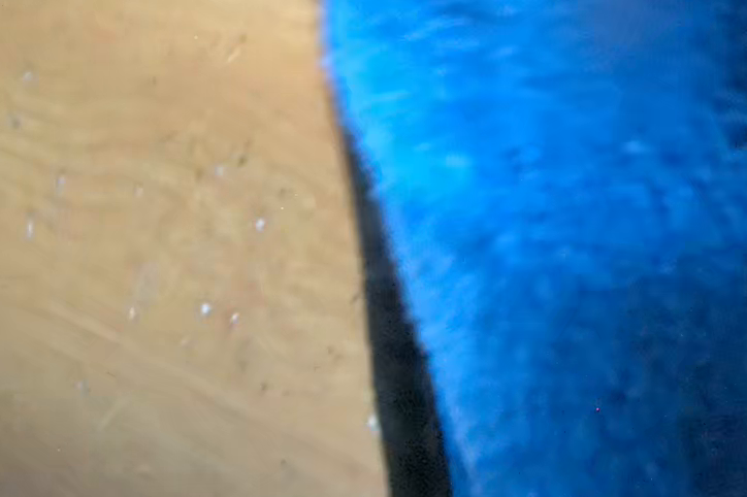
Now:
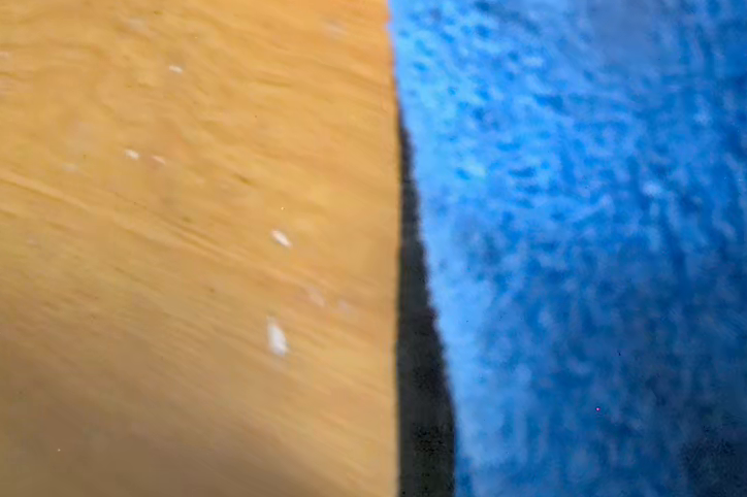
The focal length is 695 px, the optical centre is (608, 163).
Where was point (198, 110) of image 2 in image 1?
[284, 272]
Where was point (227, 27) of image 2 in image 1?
[322, 189]
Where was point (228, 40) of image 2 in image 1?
[323, 203]
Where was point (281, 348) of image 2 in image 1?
out of view
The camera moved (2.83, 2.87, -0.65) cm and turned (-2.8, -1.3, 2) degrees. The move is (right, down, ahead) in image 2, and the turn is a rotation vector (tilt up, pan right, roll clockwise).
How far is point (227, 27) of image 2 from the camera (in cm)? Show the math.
Same point in image 1: (322, 189)
Lens distortion: small, but non-square pixels can throw off triangulation
Depth ≈ 15.7 cm
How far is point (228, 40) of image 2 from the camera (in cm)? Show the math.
Same point in image 1: (323, 203)
Lens distortion: small, but non-square pixels can throw off triangulation
Depth ≈ 15.7 cm
